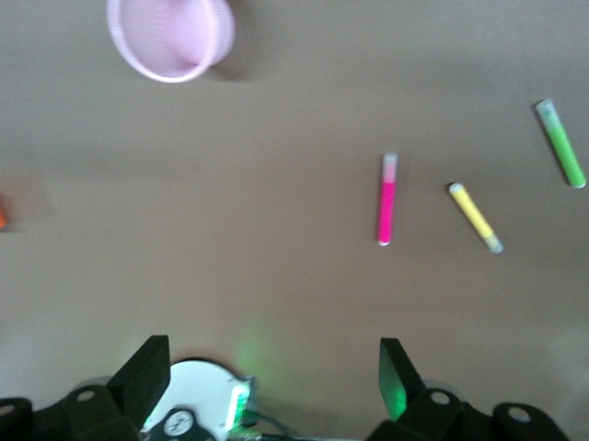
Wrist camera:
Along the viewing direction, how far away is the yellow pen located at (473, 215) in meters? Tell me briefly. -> Estimated at 0.483 m.
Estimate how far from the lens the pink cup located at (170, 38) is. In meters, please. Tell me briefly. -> Approximately 0.385 m.
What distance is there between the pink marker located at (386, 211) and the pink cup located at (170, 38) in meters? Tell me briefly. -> Best guess: 0.333 m.
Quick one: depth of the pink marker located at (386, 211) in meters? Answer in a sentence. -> Its depth is about 0.482 m.
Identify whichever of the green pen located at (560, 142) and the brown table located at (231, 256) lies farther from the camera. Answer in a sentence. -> My answer is the brown table.
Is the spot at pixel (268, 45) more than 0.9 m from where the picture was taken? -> no
